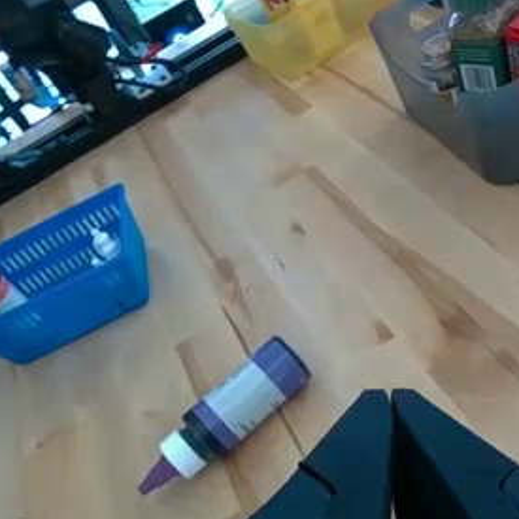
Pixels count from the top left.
width of the purple-capped bottle? In centimetres, please.
Answer:
3.4
What would the purple-capped bottle measure tip to tip? In centimetres, please.
Answer:
12.0
How far is the purple-capped bottle seen at (x=267, y=380) from the grey bin seen at (x=506, y=134)? In centimetres, please.
Answer:
22.4
Compute the depth of the purple-capped bottle in camera coordinates. In centimetres, please.
Answer:
36.1
